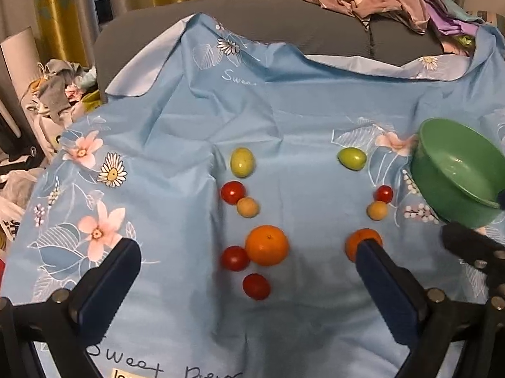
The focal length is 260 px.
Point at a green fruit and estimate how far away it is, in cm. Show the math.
Position in the image: (242, 163)
Edges: (229, 162), (255, 162)
Span in the image = 255 − 229 = 26 px
Actual span ≈ 3.7 cm
Depth = focal length × actual span ÷ span in the image = 260 × 3.7 ÷ 26 = 37.0 cm
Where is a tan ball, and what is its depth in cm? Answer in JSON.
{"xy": [248, 207], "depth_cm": 31.4}
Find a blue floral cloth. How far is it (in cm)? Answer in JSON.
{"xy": [292, 112], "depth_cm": 50.0}
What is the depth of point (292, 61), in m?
0.588
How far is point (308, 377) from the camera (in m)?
0.167
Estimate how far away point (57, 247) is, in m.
0.268
